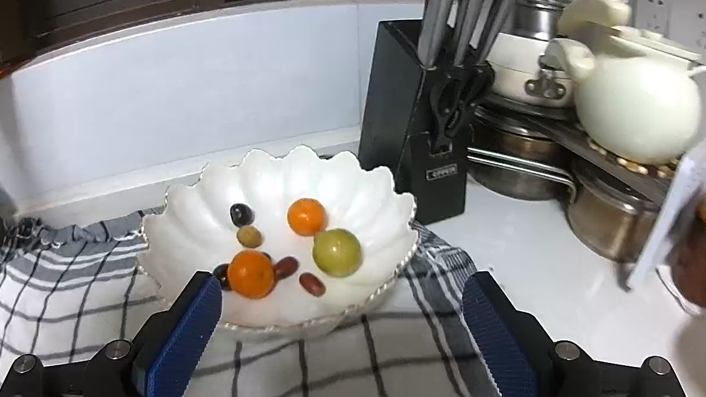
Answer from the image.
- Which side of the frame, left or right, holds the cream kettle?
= right
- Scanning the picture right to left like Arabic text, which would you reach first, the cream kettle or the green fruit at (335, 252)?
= the cream kettle
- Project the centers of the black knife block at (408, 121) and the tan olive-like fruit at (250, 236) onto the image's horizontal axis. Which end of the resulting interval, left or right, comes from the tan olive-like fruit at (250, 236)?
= left
